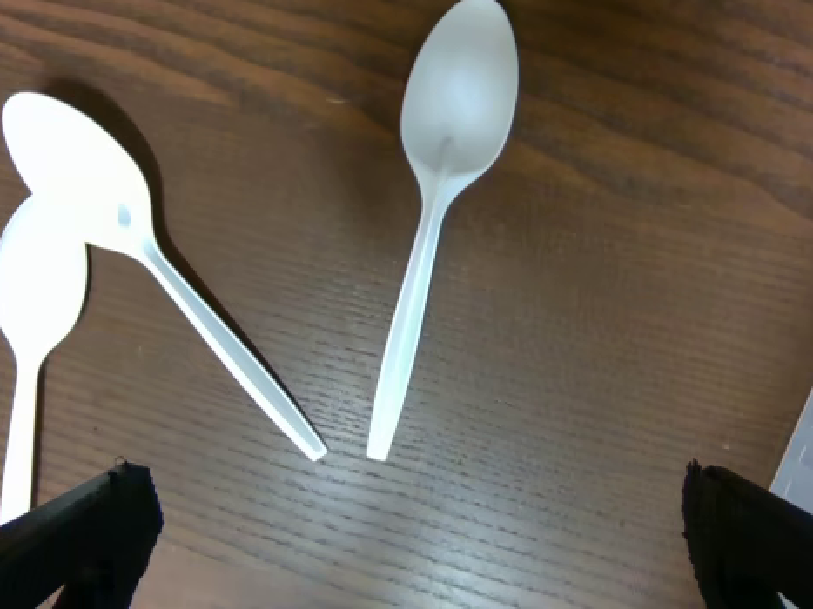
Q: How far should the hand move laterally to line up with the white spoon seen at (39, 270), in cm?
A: About 14.4 centimetres left.
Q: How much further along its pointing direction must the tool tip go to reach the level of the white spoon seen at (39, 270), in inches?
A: I'd say 5.0 inches.
